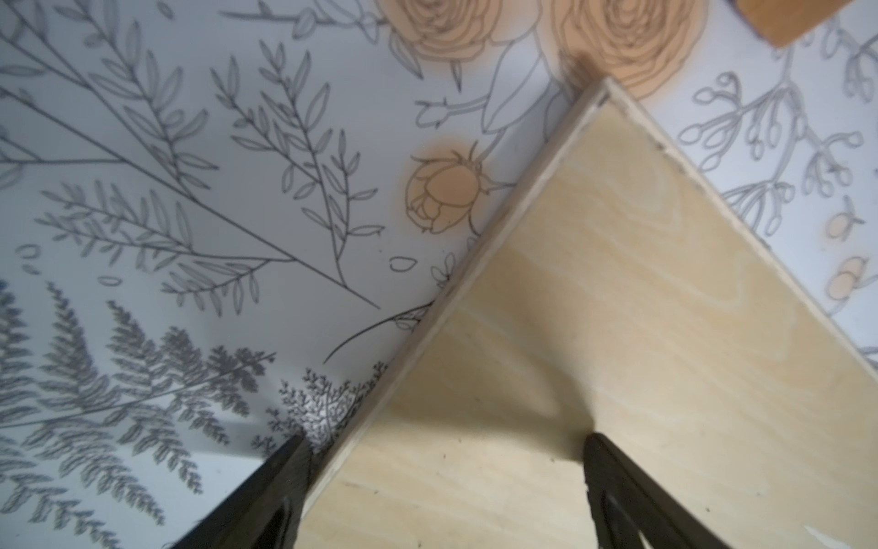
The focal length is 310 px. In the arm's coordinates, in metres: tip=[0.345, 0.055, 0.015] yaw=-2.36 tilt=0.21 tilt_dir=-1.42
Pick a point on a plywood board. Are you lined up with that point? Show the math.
Plywood board: pixel (620, 317)
Spot straight below the gripper: (442, 439)
Error right in the image: about 0.053 m
Error up in the image: about 0.038 m
Image right, in the arm's axes = (cos(yaw), sin(yaw)) = (cos(-2.36), sin(-2.36)) = (-0.710, -0.704)
Image up, in the arm's axes = (-sin(yaw), cos(yaw)) = (0.704, -0.710)
Move = error right * image right + error up * image up = 0.053 * (-0.710, -0.704) + 0.038 * (0.704, -0.710) = (-0.011, -0.064) m
New position = tip + move = (0.345, 0.055) + (-0.011, -0.064) = (0.334, -0.009) m
Distance to move = sqrt((-0.011)^2 + (-0.064)^2) = 0.065 m
Lined up (within 0.02 m)? 0.065 >= 0.02, so no
